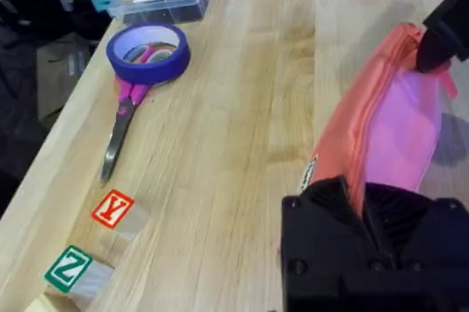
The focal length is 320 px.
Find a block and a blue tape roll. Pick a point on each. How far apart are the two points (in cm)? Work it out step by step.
Block: pixel (120, 215), depth ≈ 27.4 cm
Blue tape roll: pixel (143, 74), depth ≈ 38.0 cm
Gap in the image plane ≈ 15.0 cm
Depth gap = 38.0 - 27.4 = 10.6 cm
Distance = √(gap in the image plane² + depth gap²) = √(15.0² + 10.6²) = 18.4 cm
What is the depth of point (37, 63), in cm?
184.4
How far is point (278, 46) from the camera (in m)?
0.41
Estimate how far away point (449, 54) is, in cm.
22.6
